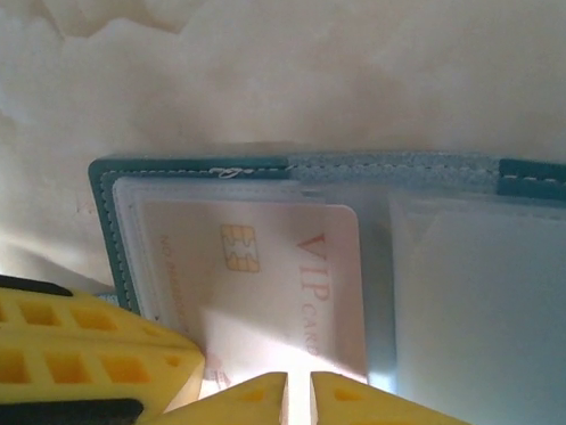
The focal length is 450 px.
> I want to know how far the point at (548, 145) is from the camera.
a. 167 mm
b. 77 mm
b
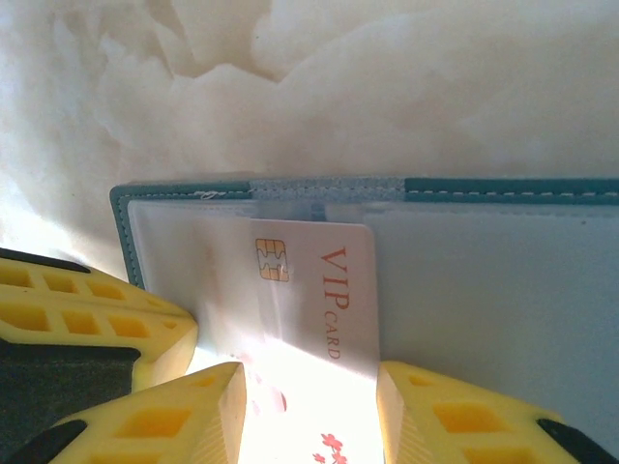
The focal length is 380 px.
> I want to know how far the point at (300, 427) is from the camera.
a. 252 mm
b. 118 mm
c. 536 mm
b
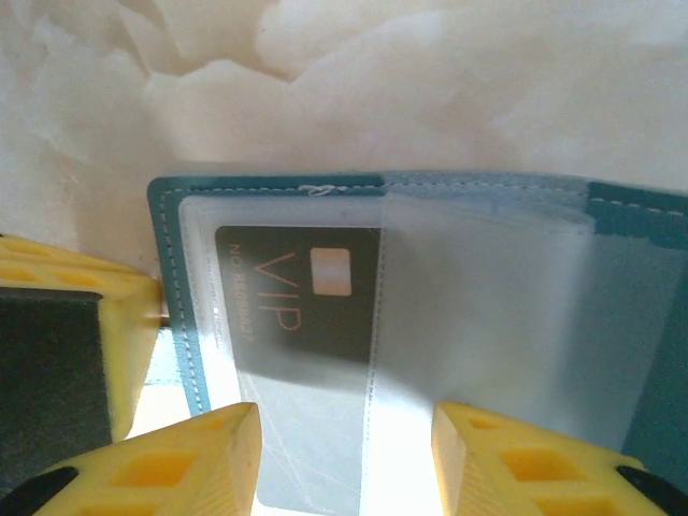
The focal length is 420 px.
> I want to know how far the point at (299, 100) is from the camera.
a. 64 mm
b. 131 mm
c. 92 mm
c
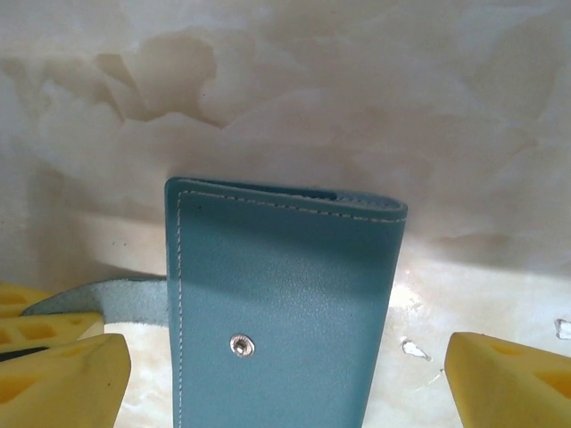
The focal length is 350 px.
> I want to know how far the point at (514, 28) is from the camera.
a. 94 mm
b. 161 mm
a
